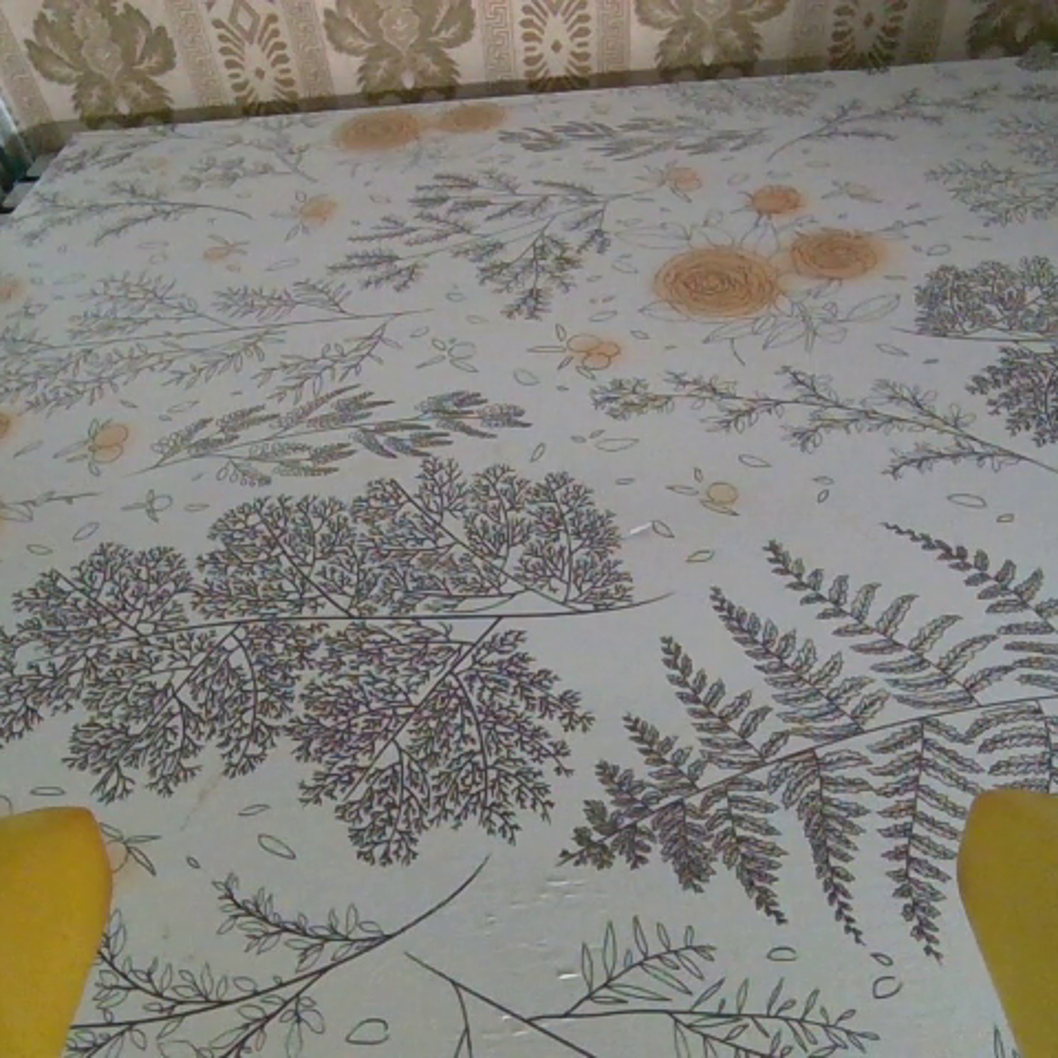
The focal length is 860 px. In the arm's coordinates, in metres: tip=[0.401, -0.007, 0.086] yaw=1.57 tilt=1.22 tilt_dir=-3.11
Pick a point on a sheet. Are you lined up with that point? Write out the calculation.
Sheet: pixel (530, 541)
Where the gripper would land, going straight down: (563, 1018)
Offset right in the image: about -0.004 m
Offset up in the image: about 0.106 m
Image right, in the arm's axes = (cos(yaw), sin(yaw)) = (cos(1.57), sin(1.57)) = (0.001, 1.000)
Image up, in the arm's axes = (-sin(yaw), cos(yaw)) = (-1.000, 0.001)
Move = offset right * image right + offset up * image up = -0.004 * (0.001, 1.000) + 0.106 * (-1.000, 0.001) = (-0.106, -0.004) m
Goal = tip + move = (0.401, -0.007) + (-0.106, -0.004) = (0.295, -0.011) m
Length of the move = sqrt((-0.106)^2 + (-0.004)^2) = 0.106 m
Lined up (within 0.02 m)? 0.106 >= 0.02, so no
